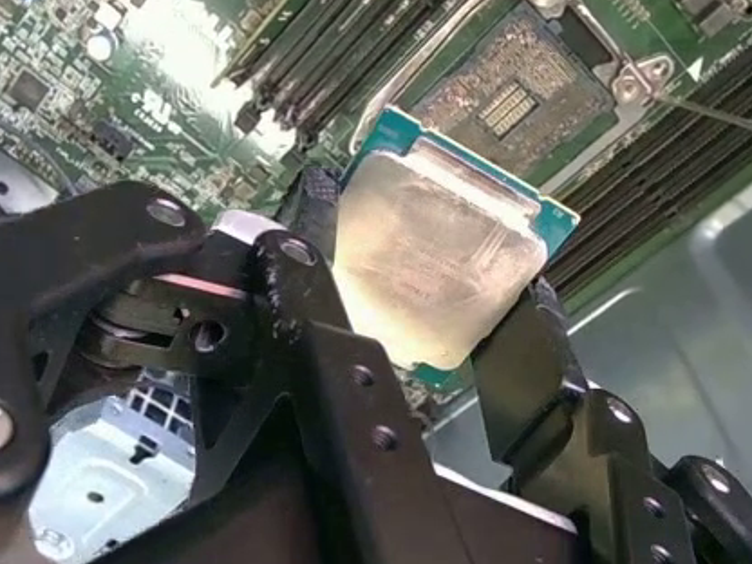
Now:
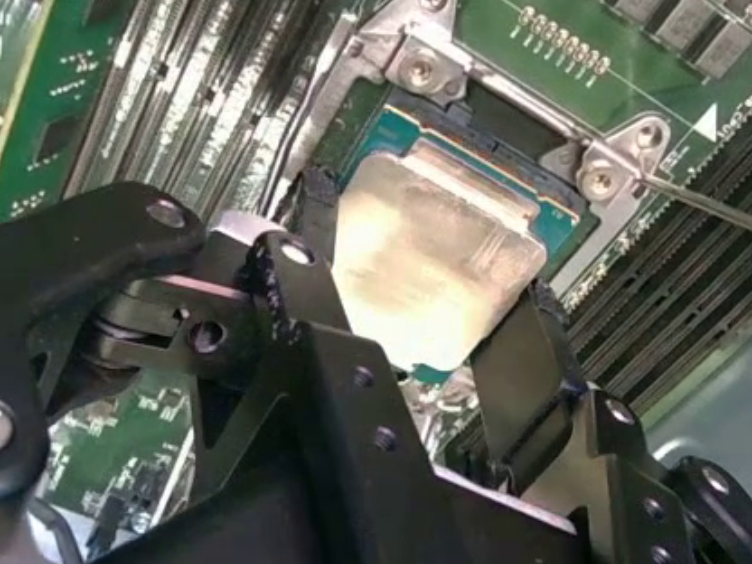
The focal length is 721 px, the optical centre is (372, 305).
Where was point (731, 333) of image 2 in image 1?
[680, 215]
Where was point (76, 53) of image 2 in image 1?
out of view
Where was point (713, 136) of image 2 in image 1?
[696, 78]
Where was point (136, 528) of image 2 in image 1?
hidden
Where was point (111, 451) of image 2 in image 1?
hidden
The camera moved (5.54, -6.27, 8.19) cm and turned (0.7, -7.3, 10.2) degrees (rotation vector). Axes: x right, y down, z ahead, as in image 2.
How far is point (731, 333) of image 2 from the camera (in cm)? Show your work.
In image 1: (680, 215)
Lens distortion: small
Without the rotation = (680, 215) rotated by (-0.7, 7.3, -10.2) degrees = (772, 153)
Parallax in y = 153 − 333 = -180 px
Pixels from centre = 153 − 305 = -152 px
Depth = (focal length × move down − pixels from centre × move ahead) / parallax = (721 × (-6.27) − (-152) × 8.19) / (-180) = (-4520.67 − (-1244.88)) / (-180) = -3275.79 / (-180) = 18.2 cm
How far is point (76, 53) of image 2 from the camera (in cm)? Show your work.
In image 1: out of view, so can't triangulate
Estimated depth ≈ 12.6 cm
